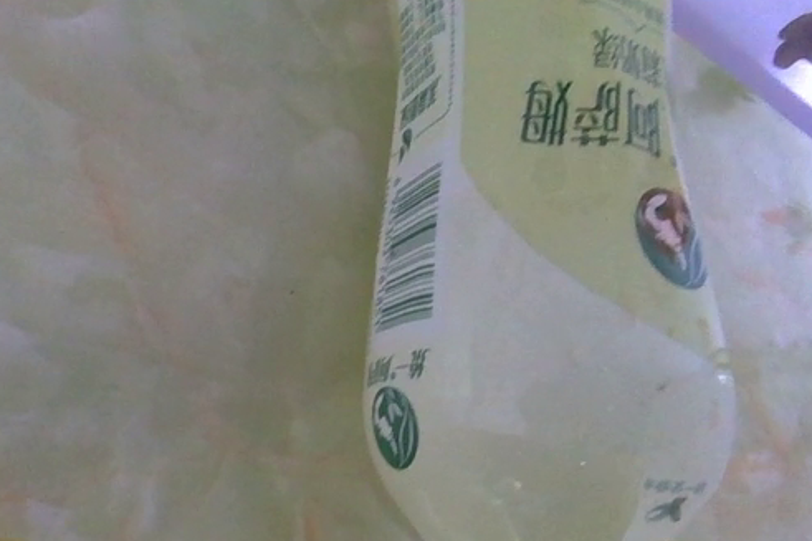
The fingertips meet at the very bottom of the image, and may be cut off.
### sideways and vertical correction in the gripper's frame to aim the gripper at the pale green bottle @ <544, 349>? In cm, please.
right 3.0 cm / up 2.5 cm

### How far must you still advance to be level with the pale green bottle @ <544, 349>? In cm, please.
~1.2 cm

